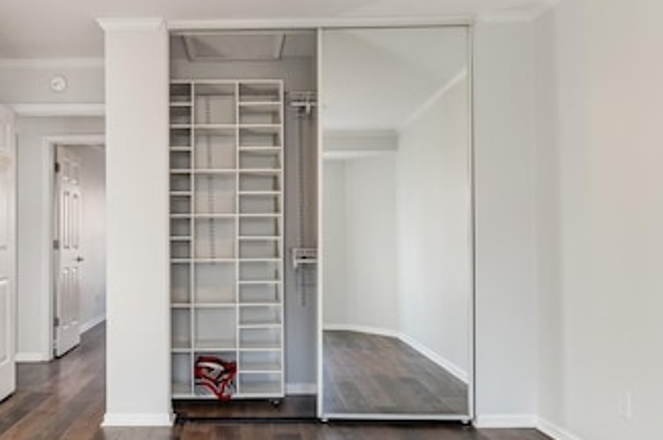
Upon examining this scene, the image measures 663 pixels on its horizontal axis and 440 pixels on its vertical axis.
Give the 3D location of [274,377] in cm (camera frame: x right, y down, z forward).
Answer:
(-44, 116, 416)

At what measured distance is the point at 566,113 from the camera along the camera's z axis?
3551mm

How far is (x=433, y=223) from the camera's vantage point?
3860 mm

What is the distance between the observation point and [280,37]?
391 cm

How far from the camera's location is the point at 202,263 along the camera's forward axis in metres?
4.15

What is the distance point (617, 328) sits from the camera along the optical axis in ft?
10.2

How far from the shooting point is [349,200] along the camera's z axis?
12.5 ft

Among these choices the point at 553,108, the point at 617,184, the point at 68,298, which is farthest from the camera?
the point at 68,298

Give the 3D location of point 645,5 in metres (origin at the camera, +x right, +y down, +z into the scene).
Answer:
(1.37, -0.96, 2.92)

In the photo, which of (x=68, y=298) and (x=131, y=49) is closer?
(x=131, y=49)

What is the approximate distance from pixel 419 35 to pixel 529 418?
2498 millimetres

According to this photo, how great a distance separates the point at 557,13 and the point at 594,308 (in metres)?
1.69

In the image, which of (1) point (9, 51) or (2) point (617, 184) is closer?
(2) point (617, 184)

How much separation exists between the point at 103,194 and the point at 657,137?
19.7 feet

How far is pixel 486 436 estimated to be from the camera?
3571 mm

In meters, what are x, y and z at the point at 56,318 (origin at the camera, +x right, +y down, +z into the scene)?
(-2.69, 0.96, 5.22)

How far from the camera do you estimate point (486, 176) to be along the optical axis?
383 centimetres

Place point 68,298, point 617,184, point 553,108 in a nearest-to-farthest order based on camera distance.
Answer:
point 617,184, point 553,108, point 68,298

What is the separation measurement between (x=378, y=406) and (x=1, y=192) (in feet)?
9.77

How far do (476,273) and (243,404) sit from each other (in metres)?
1.80

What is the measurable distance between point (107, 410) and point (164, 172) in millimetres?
1582

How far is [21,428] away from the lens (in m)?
3.25
